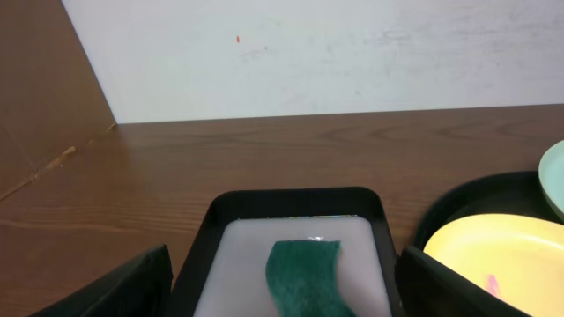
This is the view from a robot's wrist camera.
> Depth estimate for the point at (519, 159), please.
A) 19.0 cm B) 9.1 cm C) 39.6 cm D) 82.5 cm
C)
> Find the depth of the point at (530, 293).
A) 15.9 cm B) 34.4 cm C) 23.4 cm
C)
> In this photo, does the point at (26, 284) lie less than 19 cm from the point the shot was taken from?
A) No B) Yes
A)
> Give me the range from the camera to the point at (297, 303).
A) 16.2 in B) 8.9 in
B)
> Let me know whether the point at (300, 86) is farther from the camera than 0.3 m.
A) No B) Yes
B)
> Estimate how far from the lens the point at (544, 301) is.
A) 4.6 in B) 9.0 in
B)
